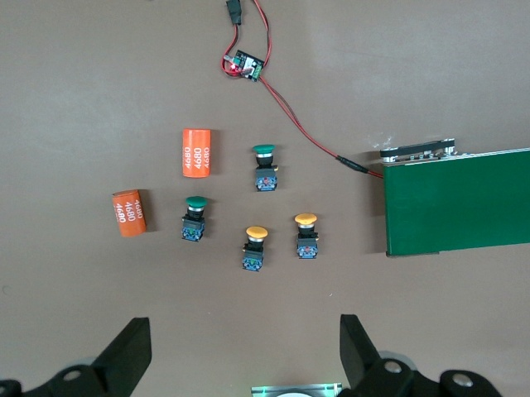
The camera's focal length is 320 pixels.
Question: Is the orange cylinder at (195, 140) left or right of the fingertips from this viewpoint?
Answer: Left.

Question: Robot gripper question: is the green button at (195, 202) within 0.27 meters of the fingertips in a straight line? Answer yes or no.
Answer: No.

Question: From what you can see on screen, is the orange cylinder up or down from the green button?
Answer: Up.

